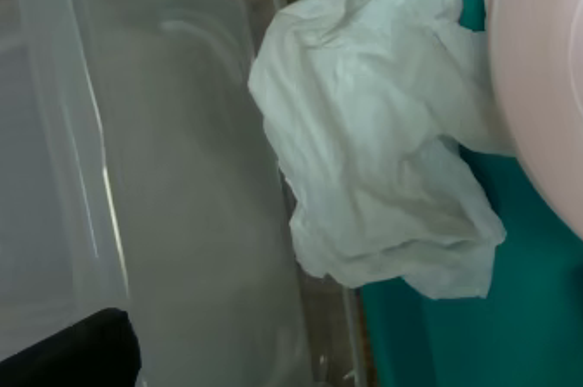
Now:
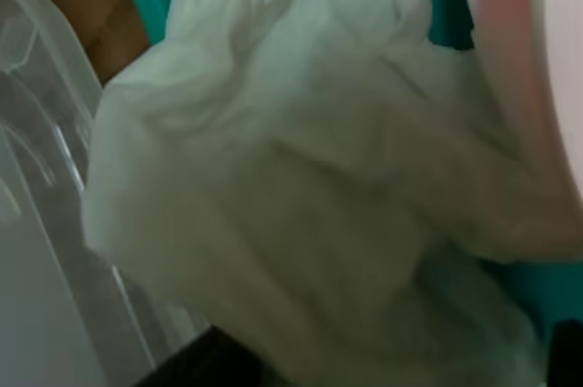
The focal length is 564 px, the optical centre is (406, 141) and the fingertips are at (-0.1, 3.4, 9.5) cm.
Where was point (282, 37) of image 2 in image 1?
[375, 6]
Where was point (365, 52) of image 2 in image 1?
[420, 23]
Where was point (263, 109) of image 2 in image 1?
[357, 43]
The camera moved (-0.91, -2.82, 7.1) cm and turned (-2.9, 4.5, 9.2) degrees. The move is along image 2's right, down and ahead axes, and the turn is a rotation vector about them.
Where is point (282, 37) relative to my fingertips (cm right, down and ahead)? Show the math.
In image 1: (375, 6)
Lens distortion: small
Corrected for the turn = (375, 6) rotated by (2.9, -4.5, -9.2) degrees = (306, -15)
Parallax in y = -15 - 37 = -52 px
Pixels from centre = -15 - 141 = -156 px
Depth = (focal length · move down - pixels from centre · move ahead) / parallax = (564 · (-2.82) - (-156) · 7.1) / (-52) = (-1590.48 - (-1107.6)) / (-52) = -482.88 / (-52) = 9.3 cm
Right of the camera = (x - centre x) · depth / focal length = (282 - 406) · 9.3 / 564 = -2.0 cm
Down from the camera = (y - centre y) · depth / focal length = (37 - 141) · 9.3 / 564 = -1.7 cm
Offset = (right, down, depth) - fingertips = (-2.0, -1.7, 9.3) - (-0.1, 3.4, 9.5) = (-1.9, -5.1, -0.2) cm
Would closing now pinch that exact spot? no
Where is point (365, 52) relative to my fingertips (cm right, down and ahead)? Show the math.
In image 1: (420, 23)
Lens distortion: small
Corrected for the turn = (420, 23) rotated by (2.9, -4.5, -9.2) degrees = (354, -5)
Parallax in y = -5 - 52 = -57 px
Pixels from centre = -5 - 141 = -146 px
Depth = (focal length · move down - pixels from centre · move ahead) / parallax = (564 · (-2.82) - (-146) · 7.1) / (-57) = (-1590.48 - (-1036.6)) / (-57) = -553.88 / (-57) = 9.7 cm
Right of the camera = (x - centre x) · depth / focal length = (365 - 406) · 9.7 / 564 = -0.7 cm
Down from the camera = (y - centre y) · depth / focal length = (52 - 141) · 9.7 / 564 = -1.5 cm
Offset = (right, down, depth) - fingertips = (-0.7, -1.5, 9.7) - (-0.1, 3.4, 9.5) = (-0.6, -4.9, 0.2) cm
Would closing now pinch that exact spot? no
